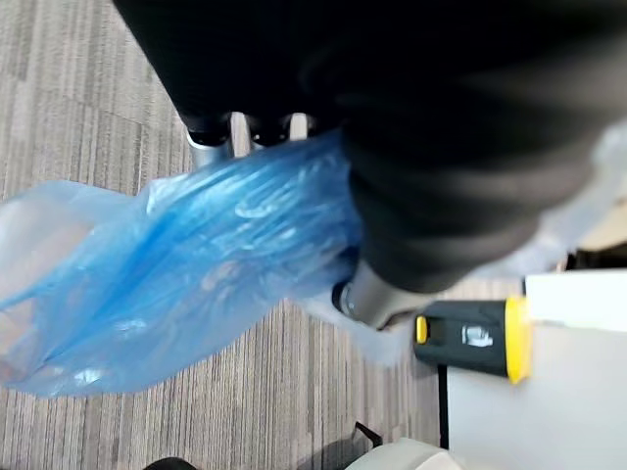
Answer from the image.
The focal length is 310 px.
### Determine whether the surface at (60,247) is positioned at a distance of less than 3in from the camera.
Nope.

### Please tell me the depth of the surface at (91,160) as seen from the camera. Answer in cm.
About 54.9cm from the camera.

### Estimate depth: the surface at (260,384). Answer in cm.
Roughly 77.9cm from the viewpoint.

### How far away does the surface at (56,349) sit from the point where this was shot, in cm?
It's 8.3cm away.

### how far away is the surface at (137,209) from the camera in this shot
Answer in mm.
That's 108mm.

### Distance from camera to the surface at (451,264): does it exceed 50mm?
Yep.

